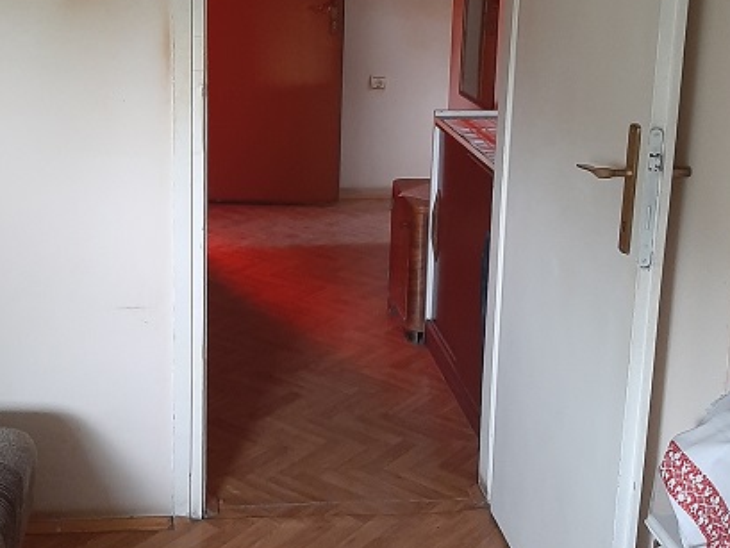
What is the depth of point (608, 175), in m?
1.875
